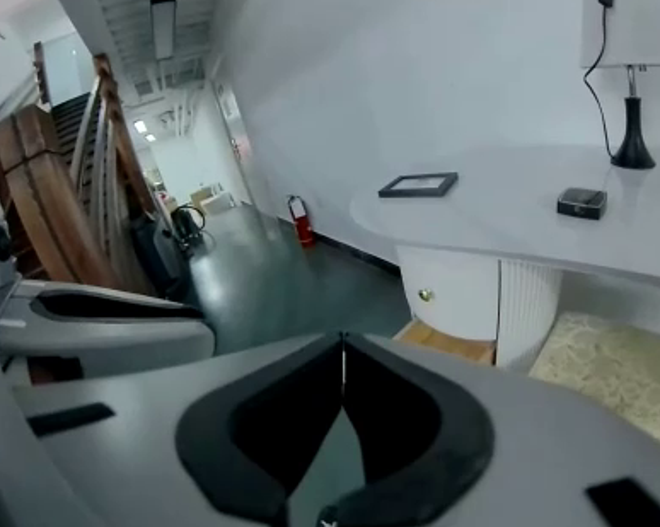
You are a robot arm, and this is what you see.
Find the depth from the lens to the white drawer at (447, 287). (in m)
0.46 metres

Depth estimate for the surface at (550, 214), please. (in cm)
29 centimetres

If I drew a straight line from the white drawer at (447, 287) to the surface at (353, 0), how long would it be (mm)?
1175 millimetres

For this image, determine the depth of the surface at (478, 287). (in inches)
17 inches

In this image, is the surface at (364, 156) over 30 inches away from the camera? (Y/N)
Y

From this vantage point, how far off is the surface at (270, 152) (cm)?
229 centimetres

